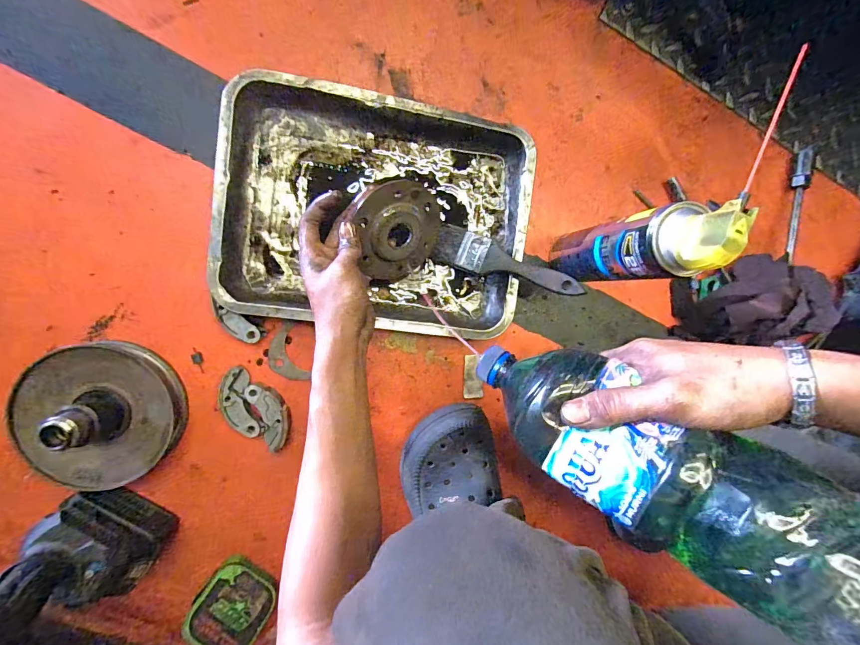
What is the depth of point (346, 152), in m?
0.432
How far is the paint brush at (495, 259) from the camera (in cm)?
46.3
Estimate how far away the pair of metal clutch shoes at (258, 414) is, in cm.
47.1
